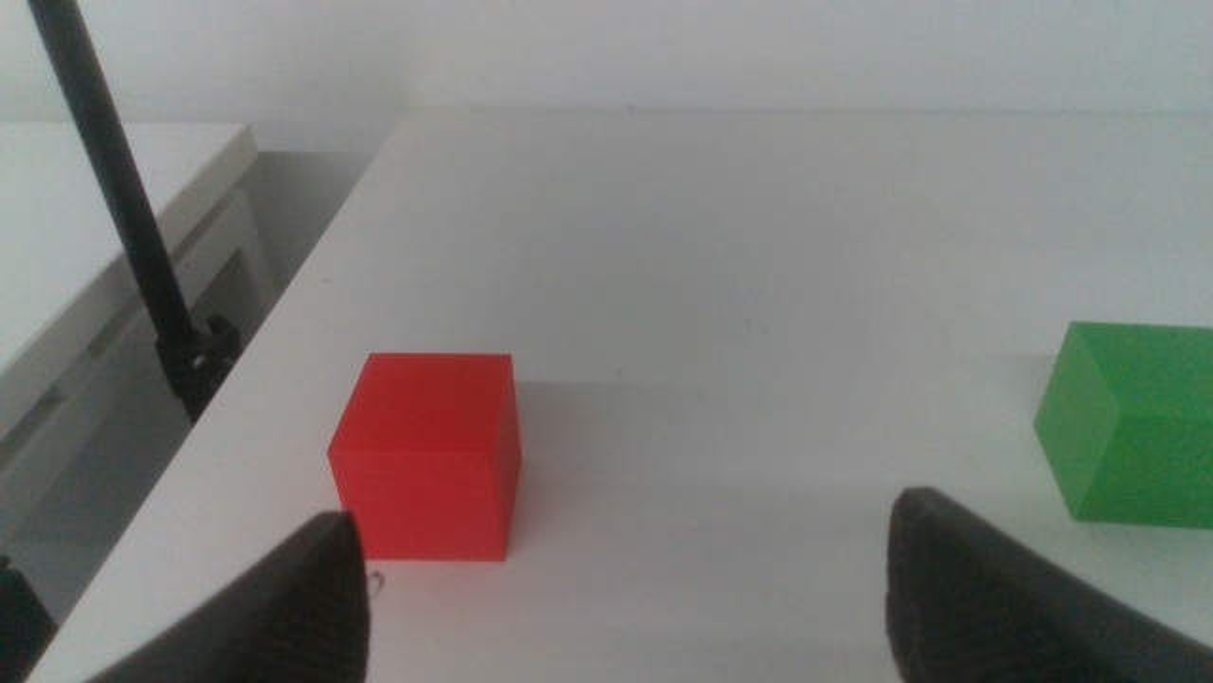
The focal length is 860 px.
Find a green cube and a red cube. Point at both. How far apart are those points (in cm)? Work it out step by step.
Green cube: at (1132, 422), depth: about 27.5 cm
Red cube: at (427, 456), depth: about 26.8 cm
Gap in the image plane: about 22.4 cm
Depth gap = 27.5 - 26.8 = 0.7 cm
Total distance = sqrt(gap in the image plane^2 + depth gap^2) = sqrt(22.4^2 + 0.7^2) = 22.4 cm
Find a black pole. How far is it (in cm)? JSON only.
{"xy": [122, 209], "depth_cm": 43.2}
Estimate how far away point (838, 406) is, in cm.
35.5
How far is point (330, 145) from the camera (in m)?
0.641
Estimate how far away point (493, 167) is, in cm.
56.9
